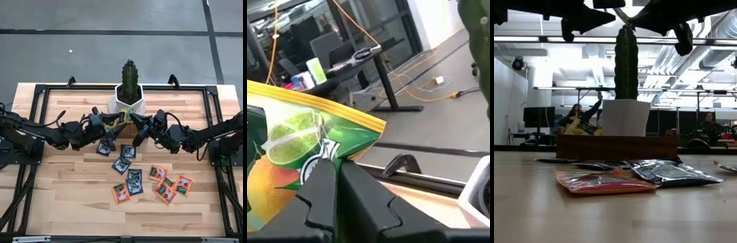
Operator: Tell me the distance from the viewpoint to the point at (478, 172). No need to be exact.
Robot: around 0.3m
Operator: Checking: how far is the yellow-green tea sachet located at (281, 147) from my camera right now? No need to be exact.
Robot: around 0.1m
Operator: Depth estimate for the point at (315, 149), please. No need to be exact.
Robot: around 0.1m
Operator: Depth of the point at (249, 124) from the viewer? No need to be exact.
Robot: around 0.1m
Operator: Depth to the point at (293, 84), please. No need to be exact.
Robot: around 2.4m
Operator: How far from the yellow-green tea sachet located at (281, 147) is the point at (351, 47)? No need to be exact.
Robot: around 3.0m
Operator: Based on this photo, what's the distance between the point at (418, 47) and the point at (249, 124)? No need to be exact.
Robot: around 5.5m
